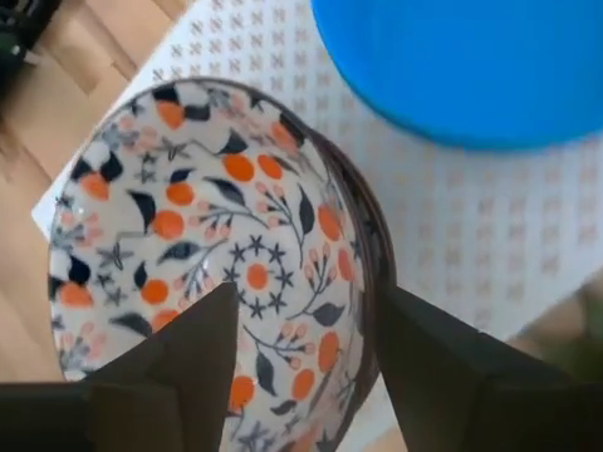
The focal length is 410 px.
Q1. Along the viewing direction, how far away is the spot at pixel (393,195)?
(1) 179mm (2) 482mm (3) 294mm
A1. 1

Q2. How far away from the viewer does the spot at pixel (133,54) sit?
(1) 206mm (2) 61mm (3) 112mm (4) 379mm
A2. 4

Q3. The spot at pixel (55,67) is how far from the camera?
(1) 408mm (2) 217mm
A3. 1

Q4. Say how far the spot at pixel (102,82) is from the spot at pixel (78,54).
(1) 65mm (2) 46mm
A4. 2

